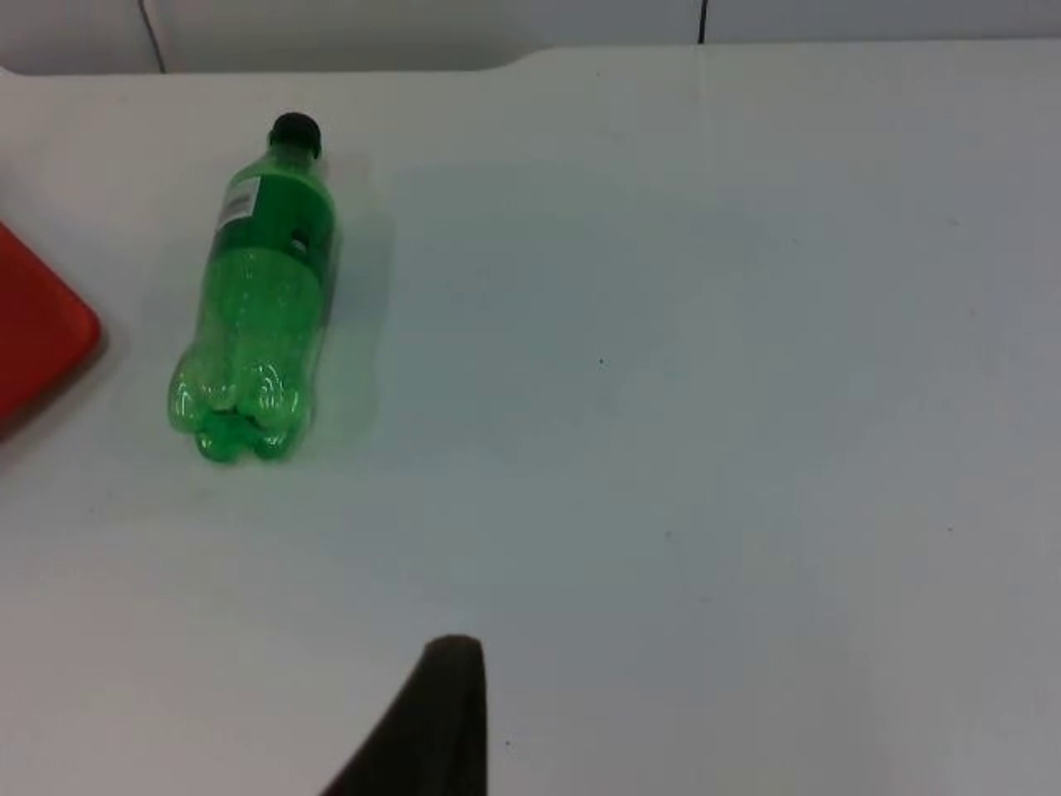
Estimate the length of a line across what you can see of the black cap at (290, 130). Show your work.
Actual size ≈ 2.8 cm
Endpoints: (273, 126), (321, 138)
Size in pixels = √((321 - 273)² + (138 - 126)²) = 49 px
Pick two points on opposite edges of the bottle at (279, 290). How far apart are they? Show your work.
Actual size ≈ 6.1 cm
Endpoints: (205, 278), (328, 298)
Size in pixels = √((328 - 205)² + (298 - 278)²) = 125 px
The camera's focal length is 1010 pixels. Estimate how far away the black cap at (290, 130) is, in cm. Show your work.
Distance from the camera = focal length · actual size / size in pixels = 1010 · 2.8 / 49 = 57.7 cm
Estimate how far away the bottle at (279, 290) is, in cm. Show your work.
Distance from the camera = focal length · actual size / size in pixels = 1010 · 6.1 / 125 = 49.3 cm
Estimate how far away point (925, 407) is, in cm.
50.1
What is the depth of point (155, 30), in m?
0.73
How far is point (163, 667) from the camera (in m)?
0.43
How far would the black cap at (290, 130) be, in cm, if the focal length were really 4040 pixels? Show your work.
Distance from the camera = focal length · actual size / size in pixels = 4040 · 2.8 / 49 = 230.9 cm
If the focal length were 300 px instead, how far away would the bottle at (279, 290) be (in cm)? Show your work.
Distance from the camera = focal length · actual size / size in pixels = 300 · 6.1 / 125 = 14.6 cm
